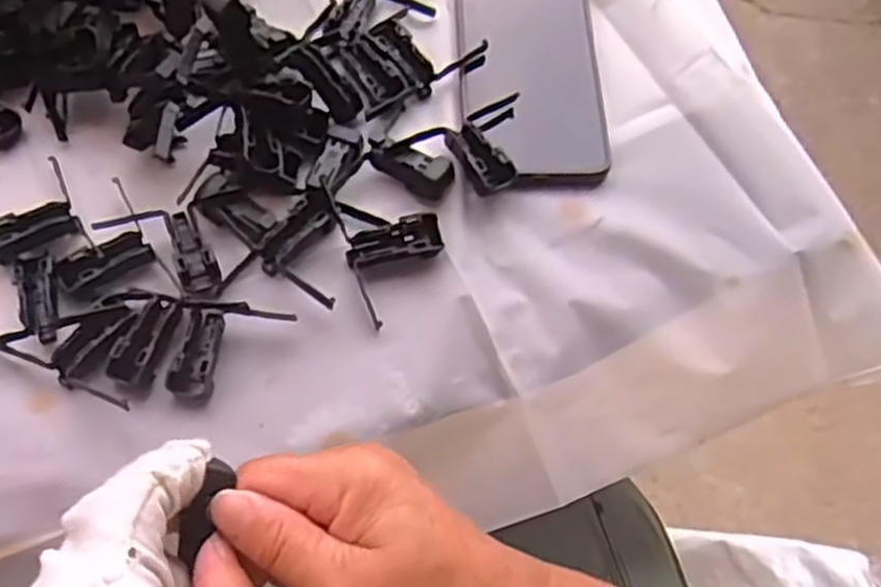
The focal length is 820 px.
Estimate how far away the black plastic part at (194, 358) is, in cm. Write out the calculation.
Endpoints: (204, 310), (187, 404)
Physical size ≈ 4.6 cm
Size in pixels = √((204 − 187)² + (404 − 310)²) = 96 px
Depth = focal length × physical size ÷ size in pixels = 820 × 4.6 ÷ 96 = 39.3 cm
